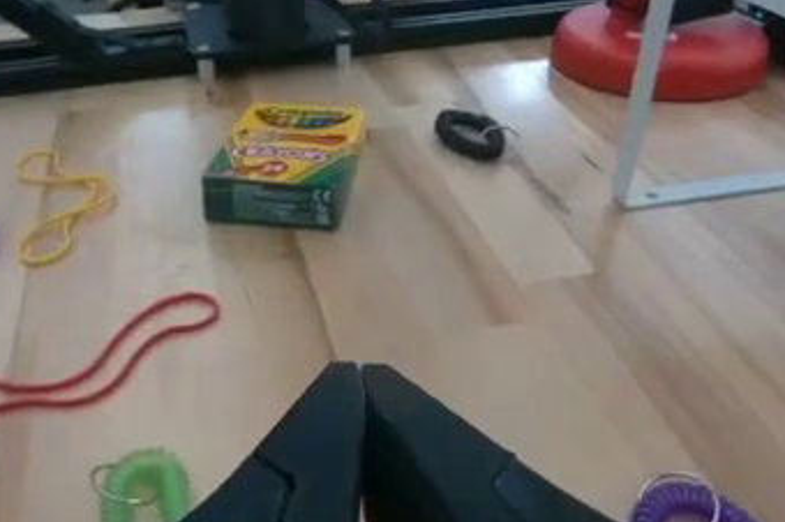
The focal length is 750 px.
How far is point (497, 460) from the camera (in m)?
0.073
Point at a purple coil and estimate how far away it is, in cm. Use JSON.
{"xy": [677, 500], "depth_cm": 24.6}
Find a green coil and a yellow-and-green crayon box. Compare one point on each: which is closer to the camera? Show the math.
Green coil: pixel (148, 488), depth ≈ 26.4 cm
Yellow-and-green crayon box: pixel (282, 169), depth ≈ 39.4 cm
Depths: 26.4 < 39.4
Answer: green coil
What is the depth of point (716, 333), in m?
0.318
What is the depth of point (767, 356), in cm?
30.5
